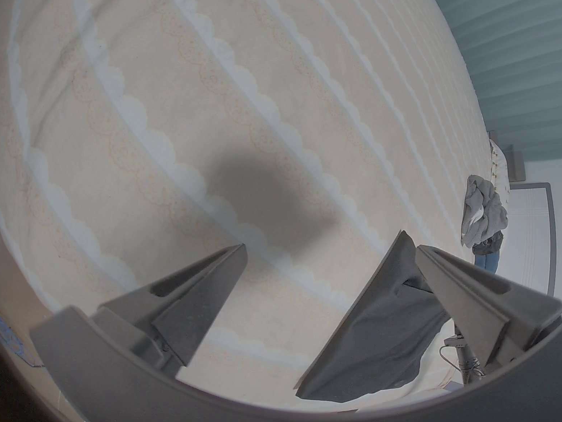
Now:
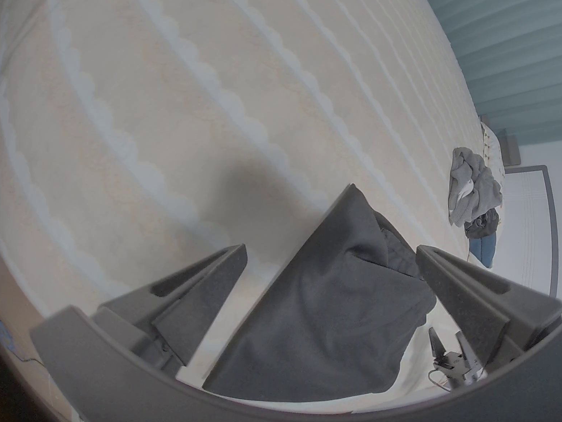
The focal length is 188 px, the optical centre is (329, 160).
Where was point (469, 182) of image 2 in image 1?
[480, 208]
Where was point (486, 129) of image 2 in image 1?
[495, 147]
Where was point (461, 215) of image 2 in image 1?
[472, 239]
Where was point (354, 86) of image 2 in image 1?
[406, 145]
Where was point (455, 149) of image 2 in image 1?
[469, 177]
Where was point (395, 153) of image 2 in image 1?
[429, 196]
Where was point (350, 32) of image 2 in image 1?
[401, 90]
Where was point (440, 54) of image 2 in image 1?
[459, 82]
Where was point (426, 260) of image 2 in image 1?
on the gripper
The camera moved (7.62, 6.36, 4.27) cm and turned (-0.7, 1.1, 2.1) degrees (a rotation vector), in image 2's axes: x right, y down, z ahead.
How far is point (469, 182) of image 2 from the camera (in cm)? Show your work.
Match in image 1: (480, 208)
Lens distortion: too large to triangulate
Depth ≈ 41.9 cm
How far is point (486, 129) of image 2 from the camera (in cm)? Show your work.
Match in image 1: (495, 147)
Lens distortion: too large to triangulate
Depth ≈ 103.1 cm
